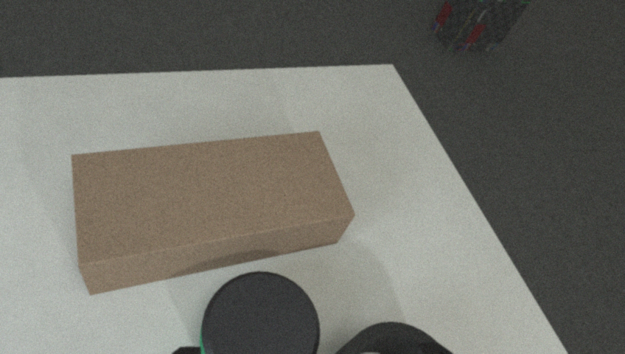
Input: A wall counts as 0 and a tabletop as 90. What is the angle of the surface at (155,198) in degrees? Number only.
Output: 90
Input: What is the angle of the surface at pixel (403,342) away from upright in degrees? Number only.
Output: 0
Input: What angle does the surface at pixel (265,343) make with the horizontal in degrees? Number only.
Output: 0
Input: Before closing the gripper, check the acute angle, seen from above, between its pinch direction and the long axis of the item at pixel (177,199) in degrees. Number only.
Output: 18
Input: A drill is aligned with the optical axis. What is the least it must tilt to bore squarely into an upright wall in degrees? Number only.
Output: 51
